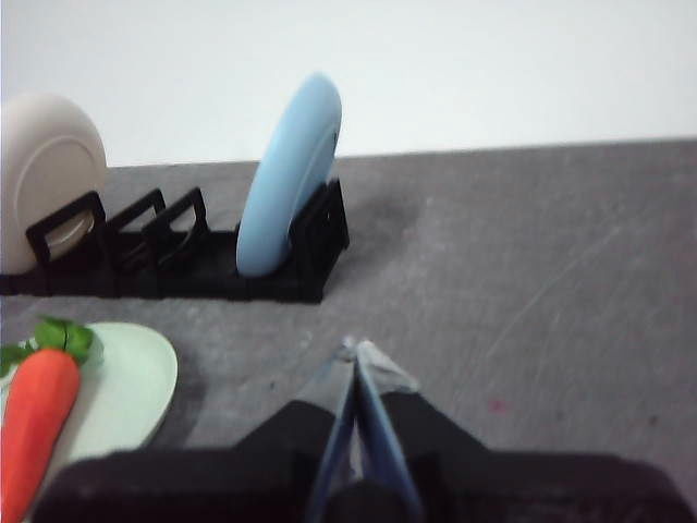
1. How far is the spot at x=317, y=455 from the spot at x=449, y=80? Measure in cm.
Roughly 70 centimetres in a straight line.
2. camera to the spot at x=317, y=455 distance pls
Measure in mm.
It's 75 millimetres away.
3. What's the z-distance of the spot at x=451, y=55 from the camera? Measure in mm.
The depth is 684 millimetres.
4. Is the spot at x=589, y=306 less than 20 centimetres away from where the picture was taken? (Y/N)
N
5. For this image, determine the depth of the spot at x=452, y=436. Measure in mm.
Approximately 85 millimetres.
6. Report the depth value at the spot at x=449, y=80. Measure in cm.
Its depth is about 70 centimetres.
